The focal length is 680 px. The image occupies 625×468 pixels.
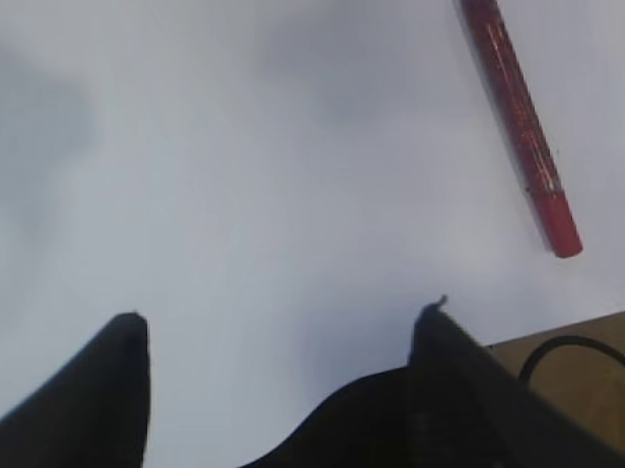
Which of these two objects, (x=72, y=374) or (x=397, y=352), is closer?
(x=72, y=374)

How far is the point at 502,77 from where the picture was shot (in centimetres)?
31.3

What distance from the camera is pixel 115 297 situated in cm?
27.4

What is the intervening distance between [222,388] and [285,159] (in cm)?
10.0

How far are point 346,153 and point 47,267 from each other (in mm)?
132

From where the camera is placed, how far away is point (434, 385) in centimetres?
10.8

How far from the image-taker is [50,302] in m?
0.266

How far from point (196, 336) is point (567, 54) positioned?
21.4 centimetres

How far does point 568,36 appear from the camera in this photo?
0.325m

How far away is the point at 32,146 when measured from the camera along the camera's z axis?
25.7cm

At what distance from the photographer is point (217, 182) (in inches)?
11.06

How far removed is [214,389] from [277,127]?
0.113 metres

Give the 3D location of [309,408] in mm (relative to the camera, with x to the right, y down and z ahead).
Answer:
(-2, 75, 304)

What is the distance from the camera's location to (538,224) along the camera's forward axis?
13.02 inches

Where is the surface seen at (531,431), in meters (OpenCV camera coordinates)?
(0.025, 0.023, 0.085)

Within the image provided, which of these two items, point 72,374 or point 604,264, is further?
point 604,264

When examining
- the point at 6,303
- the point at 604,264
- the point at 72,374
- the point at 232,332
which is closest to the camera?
the point at 72,374
